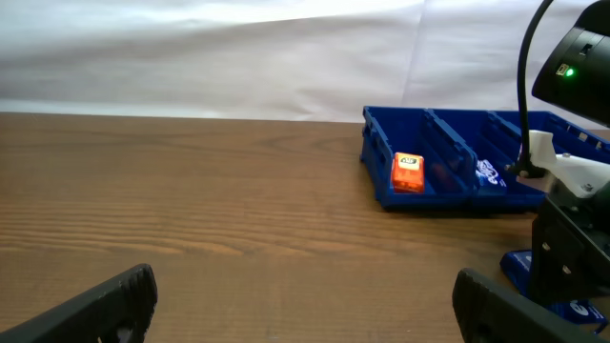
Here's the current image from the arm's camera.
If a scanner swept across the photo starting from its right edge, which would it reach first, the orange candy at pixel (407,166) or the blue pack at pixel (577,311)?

the blue pack

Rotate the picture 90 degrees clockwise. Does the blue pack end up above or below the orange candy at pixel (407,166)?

below

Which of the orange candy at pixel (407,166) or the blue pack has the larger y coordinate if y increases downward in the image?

the blue pack

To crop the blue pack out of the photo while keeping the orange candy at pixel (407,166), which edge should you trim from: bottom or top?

bottom

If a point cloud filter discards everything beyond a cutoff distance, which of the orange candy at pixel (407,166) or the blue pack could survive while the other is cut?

the blue pack

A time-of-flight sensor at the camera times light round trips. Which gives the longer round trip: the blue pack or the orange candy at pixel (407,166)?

the orange candy

